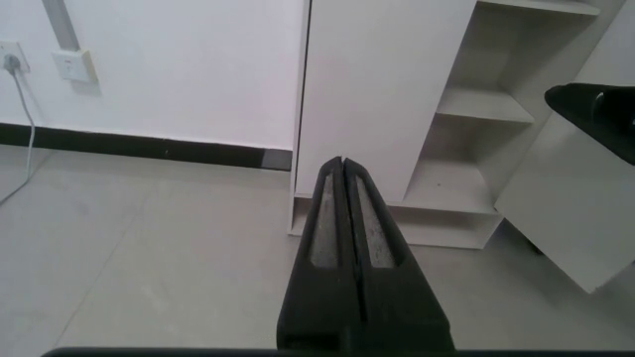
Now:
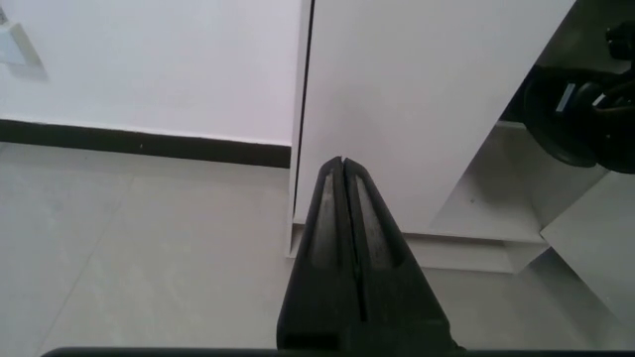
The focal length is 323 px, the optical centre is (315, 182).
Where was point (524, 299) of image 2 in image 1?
[489, 268]
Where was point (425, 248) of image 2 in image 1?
[404, 228]
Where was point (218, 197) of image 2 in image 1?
[231, 191]
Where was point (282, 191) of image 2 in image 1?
[284, 187]
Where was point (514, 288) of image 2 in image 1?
[480, 259]
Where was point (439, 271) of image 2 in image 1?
[416, 246]
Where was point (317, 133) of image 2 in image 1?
[314, 114]
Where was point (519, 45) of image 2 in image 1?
[442, 48]
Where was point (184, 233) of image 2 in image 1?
[204, 216]
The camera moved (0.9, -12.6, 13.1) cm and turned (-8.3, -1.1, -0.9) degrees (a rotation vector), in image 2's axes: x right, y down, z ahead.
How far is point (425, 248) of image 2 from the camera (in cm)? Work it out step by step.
In image 1: (404, 228)
Lens distortion: small
Without the rotation = (404, 228) rotated by (8.3, 1.1, 0.9) degrees = (409, 182)
Disparity in y = 182 - 248 = -66 px
Pixels from centre = 182 - 182 = 0 px
Depth = (focal length * move down - pixels from centre * move ahead) / disparity = (323 * (-12.6) - 0 * 13.1) / (-66) = (-4069.8 - 0) / (-66) = -4069.8 / (-66) = 61.7 cm
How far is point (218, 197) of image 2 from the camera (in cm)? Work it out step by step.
In image 1: (231, 191)
Lens distortion: small
Without the rotation = (231, 191) rotated by (8.3, 1.1, 0.9) degrees = (237, 143)
Disparity in y = 143 - 197 = -54 px
Pixels from centre = 143 - 182 = -39 px
Depth = (focal length * move down - pixels from centre * move ahead) / disparity = (323 * (-12.6) - (-39) * 13.1) / (-54) = (-4069.8 - (-510.9)) / (-54) = -3558.9 / (-54) = 65.9 cm
